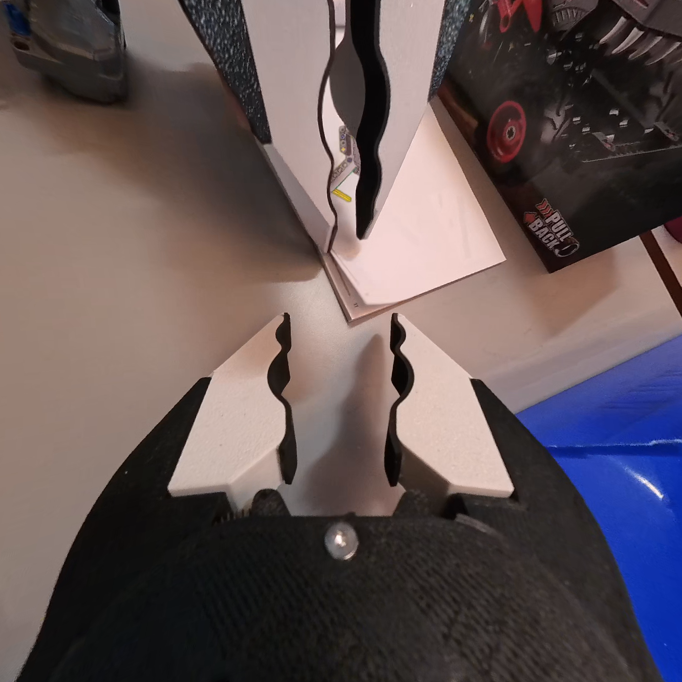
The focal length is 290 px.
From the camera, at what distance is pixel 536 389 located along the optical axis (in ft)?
0.624

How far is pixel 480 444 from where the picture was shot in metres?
0.071

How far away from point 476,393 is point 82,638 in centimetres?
9.4

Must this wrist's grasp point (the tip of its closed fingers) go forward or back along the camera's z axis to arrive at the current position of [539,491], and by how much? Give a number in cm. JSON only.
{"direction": "back", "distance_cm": 9.2}

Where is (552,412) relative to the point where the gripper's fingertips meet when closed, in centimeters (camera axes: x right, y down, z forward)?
(11.5, 5.3, 0.3)

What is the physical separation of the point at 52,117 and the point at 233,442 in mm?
196

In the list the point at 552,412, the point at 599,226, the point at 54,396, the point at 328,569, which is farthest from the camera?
the point at 599,226

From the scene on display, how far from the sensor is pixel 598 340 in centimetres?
21.4

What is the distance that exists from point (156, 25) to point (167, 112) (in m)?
0.060

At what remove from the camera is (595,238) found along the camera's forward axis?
0.180 meters

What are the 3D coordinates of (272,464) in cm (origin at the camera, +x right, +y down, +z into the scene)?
(-1.7, 3.0, 6.9)

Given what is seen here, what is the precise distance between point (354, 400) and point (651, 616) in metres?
0.230

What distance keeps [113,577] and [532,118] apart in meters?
0.270

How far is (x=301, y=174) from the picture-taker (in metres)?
0.111

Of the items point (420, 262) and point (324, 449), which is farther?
point (420, 262)

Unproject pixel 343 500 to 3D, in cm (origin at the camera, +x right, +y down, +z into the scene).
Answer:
(0.1, 8.1, 14.5)

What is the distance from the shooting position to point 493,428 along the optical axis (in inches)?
2.94

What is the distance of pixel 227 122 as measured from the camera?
16.9 cm

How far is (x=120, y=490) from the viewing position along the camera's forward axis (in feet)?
0.199

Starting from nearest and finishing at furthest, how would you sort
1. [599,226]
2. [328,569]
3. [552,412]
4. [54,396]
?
1. [328,569]
2. [54,396]
3. [552,412]
4. [599,226]

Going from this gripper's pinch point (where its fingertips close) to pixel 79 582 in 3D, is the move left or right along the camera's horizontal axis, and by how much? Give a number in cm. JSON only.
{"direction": "left", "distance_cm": 4.4}

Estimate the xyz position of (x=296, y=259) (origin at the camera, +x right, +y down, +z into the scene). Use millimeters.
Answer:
(-26, -47, 164)

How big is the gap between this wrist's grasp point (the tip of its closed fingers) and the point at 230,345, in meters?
0.059

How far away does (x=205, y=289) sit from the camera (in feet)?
0.485

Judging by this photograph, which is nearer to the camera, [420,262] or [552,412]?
[552,412]

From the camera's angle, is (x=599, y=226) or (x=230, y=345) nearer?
(x=230, y=345)

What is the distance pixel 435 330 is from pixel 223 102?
0.188m
